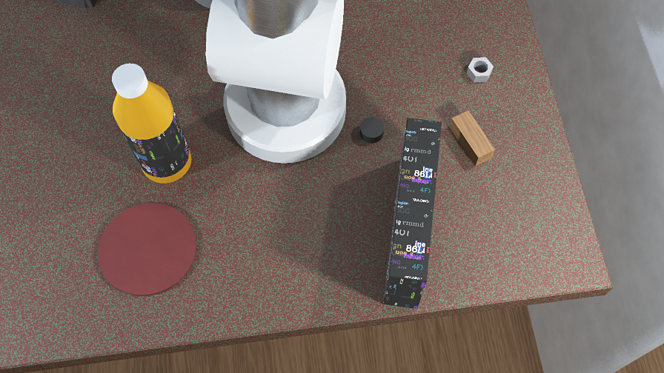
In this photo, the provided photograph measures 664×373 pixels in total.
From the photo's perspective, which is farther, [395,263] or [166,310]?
[166,310]

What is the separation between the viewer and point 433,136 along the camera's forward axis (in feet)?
2.487

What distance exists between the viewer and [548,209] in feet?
2.707

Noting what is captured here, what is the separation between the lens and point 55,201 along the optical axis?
833 millimetres

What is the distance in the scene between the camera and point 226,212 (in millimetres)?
826

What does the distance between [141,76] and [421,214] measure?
291 mm

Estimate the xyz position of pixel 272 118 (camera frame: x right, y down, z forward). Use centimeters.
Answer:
(-6.4, -7.3, 81.8)

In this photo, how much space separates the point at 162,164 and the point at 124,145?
3.39 inches

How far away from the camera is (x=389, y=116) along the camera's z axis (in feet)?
2.872

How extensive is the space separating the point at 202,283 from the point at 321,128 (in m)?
0.209

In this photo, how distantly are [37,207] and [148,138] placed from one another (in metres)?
0.178

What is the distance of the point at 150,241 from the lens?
2.653 ft

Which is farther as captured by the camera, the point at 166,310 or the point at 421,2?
the point at 421,2

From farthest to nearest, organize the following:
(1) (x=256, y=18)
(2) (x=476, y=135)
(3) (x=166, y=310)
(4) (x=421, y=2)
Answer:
(4) (x=421, y=2), (2) (x=476, y=135), (3) (x=166, y=310), (1) (x=256, y=18)

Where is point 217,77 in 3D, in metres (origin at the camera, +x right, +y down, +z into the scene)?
(-0.112, -0.107, 0.740)

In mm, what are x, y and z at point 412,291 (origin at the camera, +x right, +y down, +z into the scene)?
(77, 100, 728)

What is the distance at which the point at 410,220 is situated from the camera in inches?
28.36

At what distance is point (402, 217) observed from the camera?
0.722 metres

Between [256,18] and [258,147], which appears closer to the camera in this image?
[256,18]

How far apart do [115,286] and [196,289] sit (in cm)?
8.4

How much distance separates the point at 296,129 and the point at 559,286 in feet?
1.059

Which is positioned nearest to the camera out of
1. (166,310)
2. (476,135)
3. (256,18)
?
(256,18)

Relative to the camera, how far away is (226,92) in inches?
33.50
